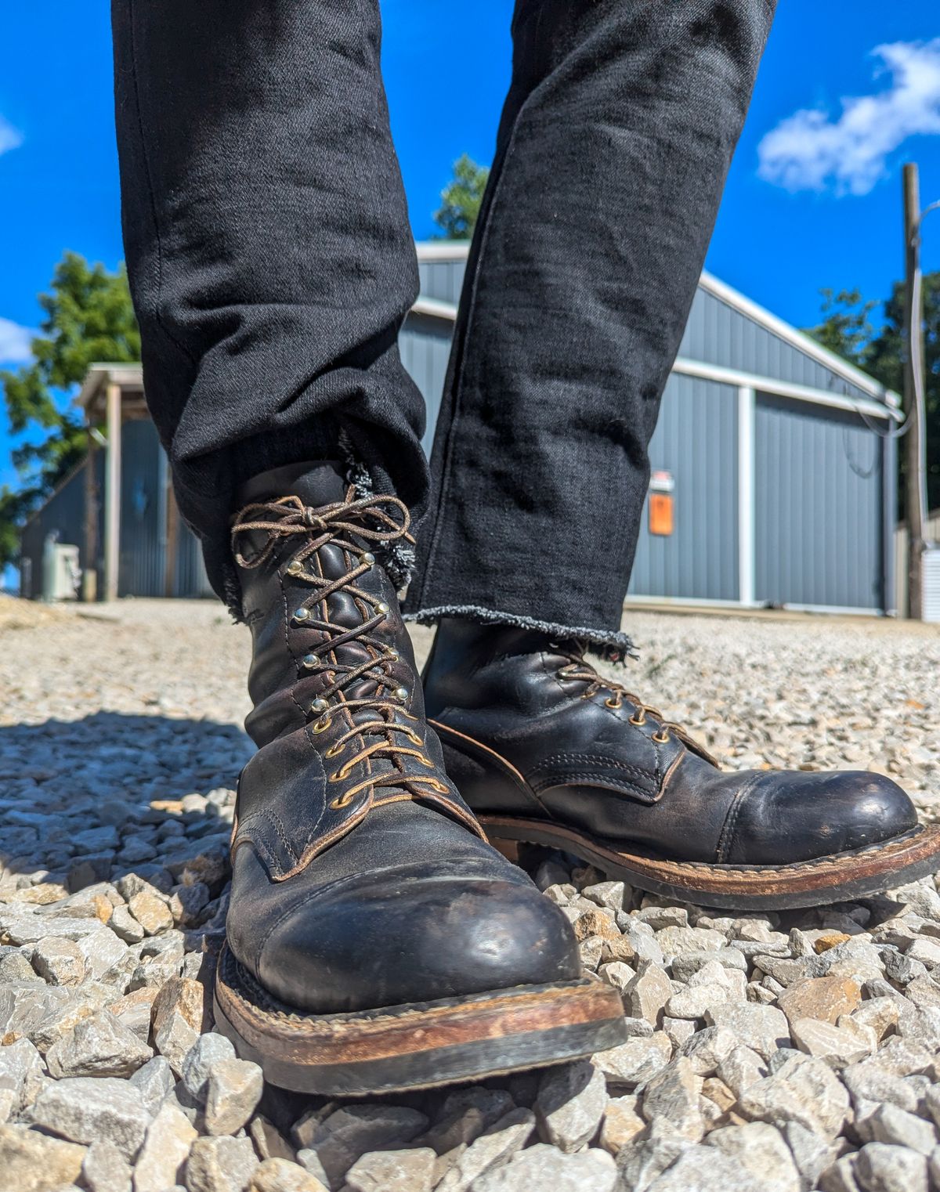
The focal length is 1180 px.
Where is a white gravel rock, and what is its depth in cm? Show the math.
Location: (93, 1111)
Opposite edges: (36, 1100), (147, 1123)
Apparent size = sqrt((147 - 36)^2 + (1123 - 1100)^2) = 113 px
Actual size: about 3.8 cm
Distance = focal length * actual size / apparent size = 1180 * 3.8 / 113 = 39.7 cm
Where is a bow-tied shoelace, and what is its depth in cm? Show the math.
Location: (334, 637)
Opposite edges: (298, 498), (394, 801)
Apparent size = sqrt((394 - 298)^2 + (801 - 498)^2) = 318 px
Actual size: about 14.0 cm
Distance = focal length * actual size / apparent size = 1180 * 14.0 / 318 = 51.9 cm
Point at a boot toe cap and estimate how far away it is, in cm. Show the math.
Location: (413, 943)
Opposite edges: (260, 955), (570, 931)
Apparent size = sqrt((570 - 260)^2 + (955 - 931)^2) = 311 px
Actual size: about 10.6 cm
Distance = focal length * actual size / apparent size = 1180 * 10.6 / 311 = 40.2 cm
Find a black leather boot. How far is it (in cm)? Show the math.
Location: (372, 843)
Opposite edges: (272, 476), (435, 1081)
Apparent size = sqrt((435 - 272)^2 + (1081 - 476)^2) = 627 px
Actual size: about 23.3 cm
Distance = focal length * actual size / apparent size = 1180 * 23.3 / 627 = 43.9 cm
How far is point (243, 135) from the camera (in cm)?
51.2
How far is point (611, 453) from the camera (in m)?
0.596
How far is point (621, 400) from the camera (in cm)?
58.9
